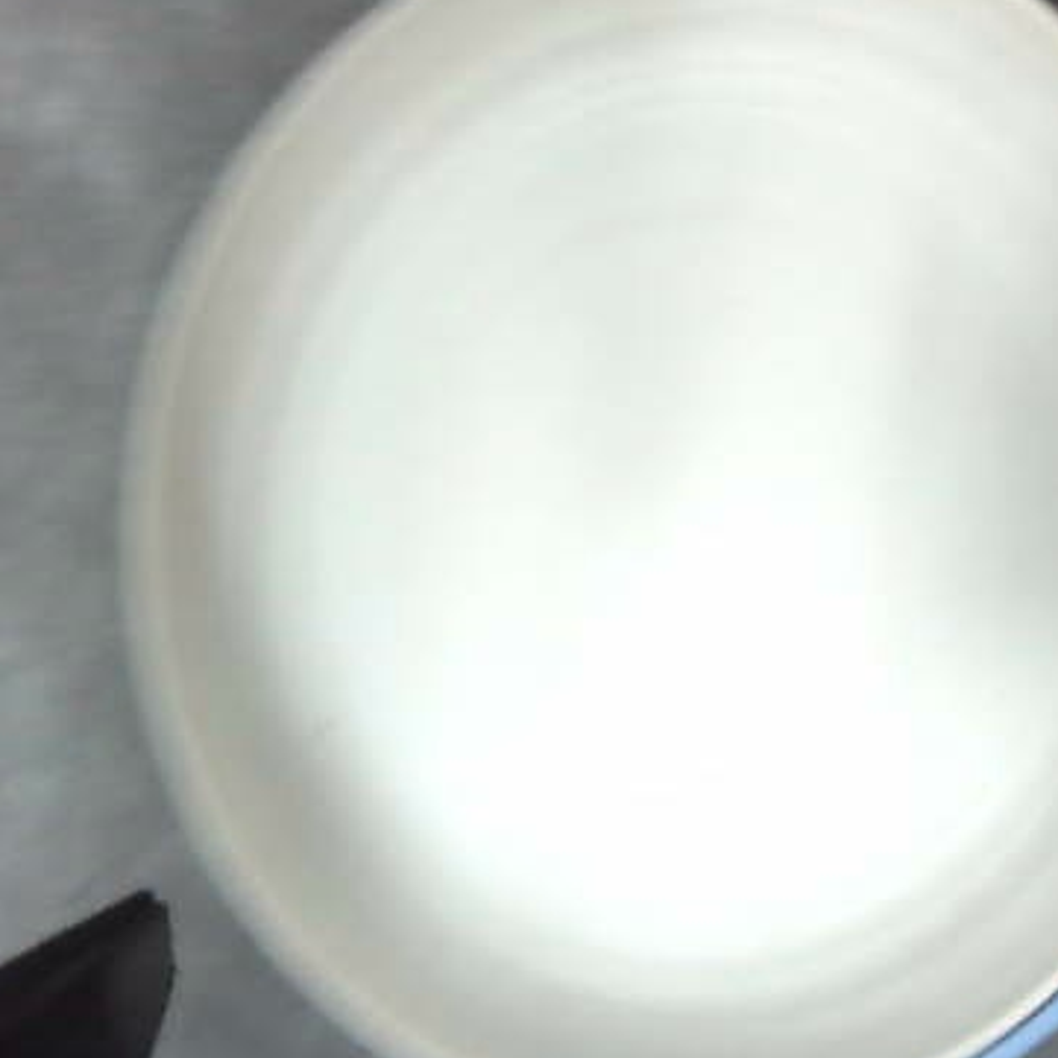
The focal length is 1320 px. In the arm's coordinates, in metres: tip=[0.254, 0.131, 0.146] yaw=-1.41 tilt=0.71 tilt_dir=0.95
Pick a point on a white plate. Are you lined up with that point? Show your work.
White plate: pixel (704, 487)
Going straight down, the gripper lands at: (999, 861)
Offset right in the picture ≈ -0.054 m
Offset up in the picture ≈ 0.067 m
Picture right, in the arm's axes = (cos(yaw), sin(yaw)) = (cos(-1.41), sin(-1.41)) = (0.160, -0.987)
Picture up, in the arm's axes = (-sin(yaw), cos(yaw)) = (0.987, 0.160)
Move = offset right · picture right + offset up · picture up = -0.054 · (0.160, -0.987) + 0.067 · (0.987, 0.160) = (0.057, 0.064) m
Goal = tip + move = (0.254, 0.131) + (0.057, 0.064) = (0.311, 0.195) m
Distance to move = √(0.057² + 0.064²) = 0.086 m
Lined up (within 0.02 m)? 0.086 ≥ 0.02, so no
